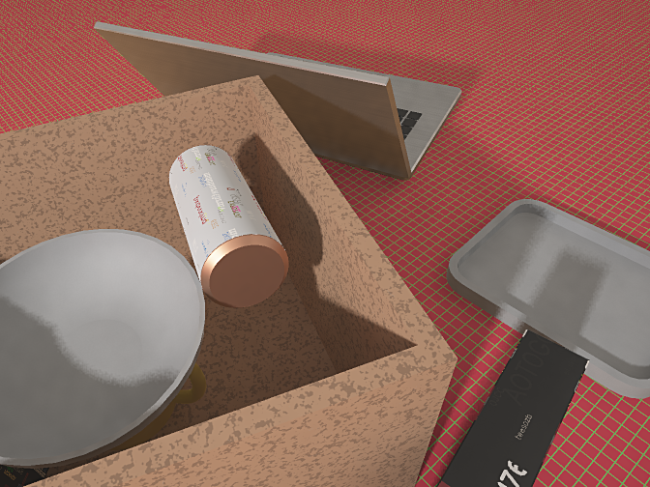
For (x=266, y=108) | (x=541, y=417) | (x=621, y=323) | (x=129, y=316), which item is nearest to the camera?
(x=541, y=417)

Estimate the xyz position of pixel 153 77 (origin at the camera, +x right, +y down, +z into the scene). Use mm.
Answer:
(-205, -198, 575)

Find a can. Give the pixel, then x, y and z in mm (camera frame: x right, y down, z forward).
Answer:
(225, 229), at (-56, -8, 277)

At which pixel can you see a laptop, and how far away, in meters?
(308, 96), 0.466 meters

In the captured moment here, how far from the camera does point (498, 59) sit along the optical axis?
2.622 ft

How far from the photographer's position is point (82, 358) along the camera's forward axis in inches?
11.50

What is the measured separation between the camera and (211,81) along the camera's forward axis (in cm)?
52.0

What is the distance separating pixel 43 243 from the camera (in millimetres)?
302

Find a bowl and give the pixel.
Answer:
(67,349)

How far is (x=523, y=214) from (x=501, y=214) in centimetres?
3.4

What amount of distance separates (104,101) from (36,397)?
58.0 cm

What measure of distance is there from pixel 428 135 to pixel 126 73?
0.511 metres

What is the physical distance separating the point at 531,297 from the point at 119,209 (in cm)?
38.2

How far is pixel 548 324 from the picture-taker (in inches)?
17.45

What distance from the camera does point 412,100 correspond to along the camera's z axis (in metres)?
0.695

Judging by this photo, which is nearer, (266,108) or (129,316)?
(129,316)

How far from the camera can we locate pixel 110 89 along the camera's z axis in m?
0.764

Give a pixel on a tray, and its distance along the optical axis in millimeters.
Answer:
(585, 294), 466 millimeters

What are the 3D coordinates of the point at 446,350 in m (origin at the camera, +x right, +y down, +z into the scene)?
(0.054, 0.048, 0.230)

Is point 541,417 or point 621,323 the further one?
point 621,323

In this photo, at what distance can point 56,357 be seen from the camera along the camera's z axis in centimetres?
29.2
